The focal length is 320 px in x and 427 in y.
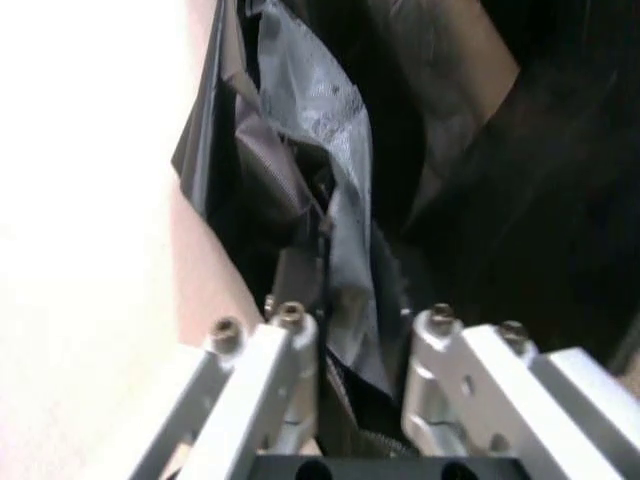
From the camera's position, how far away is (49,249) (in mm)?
217

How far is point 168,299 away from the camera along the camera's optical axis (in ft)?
0.81

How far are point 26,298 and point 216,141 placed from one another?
14.6 cm

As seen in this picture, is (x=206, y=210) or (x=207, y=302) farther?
(x=207, y=302)

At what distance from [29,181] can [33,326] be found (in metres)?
0.07

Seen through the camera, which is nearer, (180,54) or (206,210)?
(206,210)

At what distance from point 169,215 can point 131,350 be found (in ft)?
0.26

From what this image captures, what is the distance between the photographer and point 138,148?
24.5 centimetres

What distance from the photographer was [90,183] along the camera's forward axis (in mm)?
230

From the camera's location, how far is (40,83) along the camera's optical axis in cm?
22.1

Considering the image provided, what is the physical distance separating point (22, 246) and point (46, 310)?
35mm

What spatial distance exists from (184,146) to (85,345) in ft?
0.41

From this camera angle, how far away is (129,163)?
242 mm

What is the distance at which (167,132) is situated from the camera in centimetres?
25.5

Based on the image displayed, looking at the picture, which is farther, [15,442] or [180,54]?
[180,54]

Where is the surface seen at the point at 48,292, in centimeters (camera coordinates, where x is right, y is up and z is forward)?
(-18.3, -2.5, 21.6)

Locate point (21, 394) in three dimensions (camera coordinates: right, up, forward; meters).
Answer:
(-0.192, -0.073, 0.206)

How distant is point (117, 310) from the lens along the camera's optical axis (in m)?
0.23

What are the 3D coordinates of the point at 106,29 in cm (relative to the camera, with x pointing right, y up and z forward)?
(-16.0, 12.1, 24.0)

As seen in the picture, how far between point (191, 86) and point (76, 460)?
22.1 cm

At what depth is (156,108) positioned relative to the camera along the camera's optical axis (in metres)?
0.25
